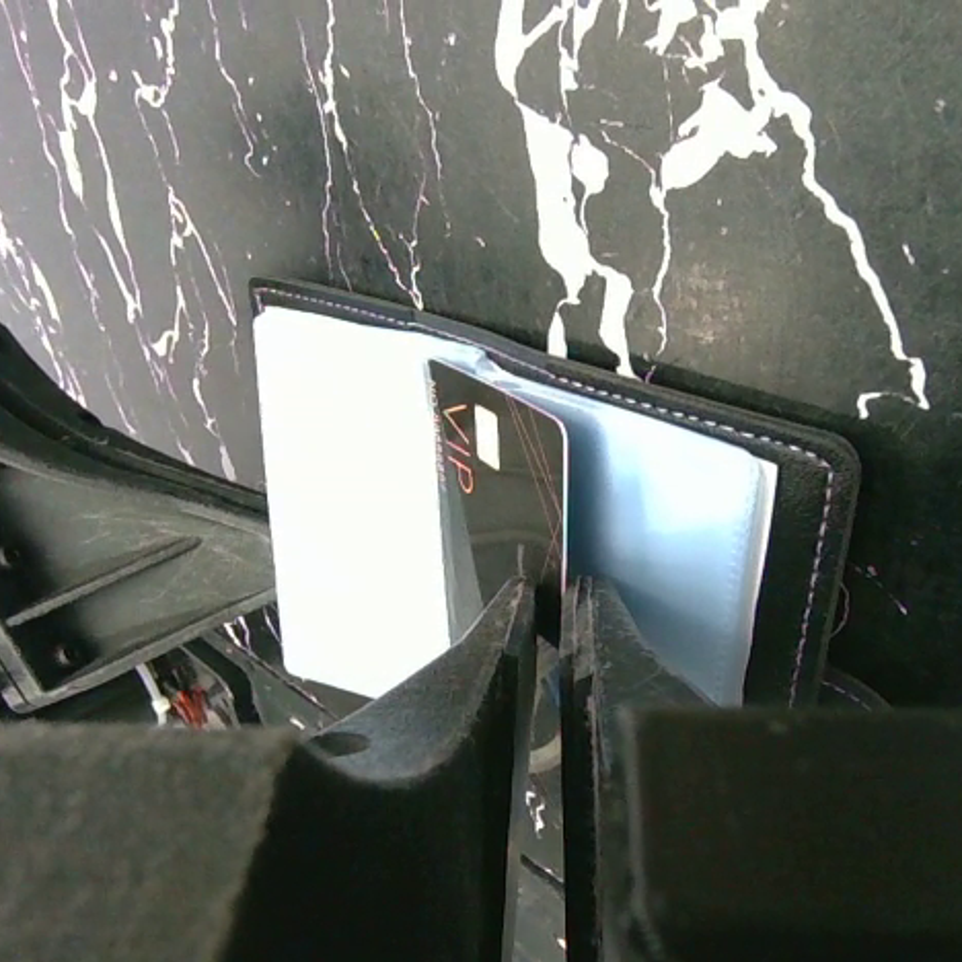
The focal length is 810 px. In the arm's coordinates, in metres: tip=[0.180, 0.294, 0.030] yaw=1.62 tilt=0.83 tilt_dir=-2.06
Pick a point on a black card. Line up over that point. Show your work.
Black card: pixel (502, 451)
Going straight down, the gripper lands at: (553, 592)
Gap right in the image ≈ -0.015 m
Gap up in the image ≈ 0.024 m
Image right, in the arm's axes = (cos(yaw), sin(yaw)) = (cos(1.62), sin(1.62)) = (-0.049, 0.999)
Image up, in the arm's axes = (-sin(yaw), cos(yaw)) = (-0.999, -0.049)
Move = gap right × image right + gap up × image up = -0.015 × (-0.049, 0.999) + 0.024 × (-0.999, -0.049) = (-0.023, -0.016) m
New position = tip + move = (0.180, 0.294) + (-0.023, -0.016) = (0.157, 0.278) m
Length of the move = √((-0.023)² + (-0.016)²) = 0.028 m
Already lined up (within 0.02 m)? 0.028 ≥ 0.02, so no
